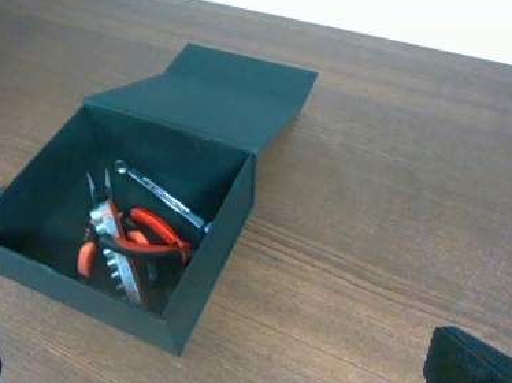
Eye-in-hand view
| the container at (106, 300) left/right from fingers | Left: 0.08 metres. |
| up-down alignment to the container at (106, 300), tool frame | Down: 0.15 metres. |
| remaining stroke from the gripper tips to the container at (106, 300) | 0.21 metres. |
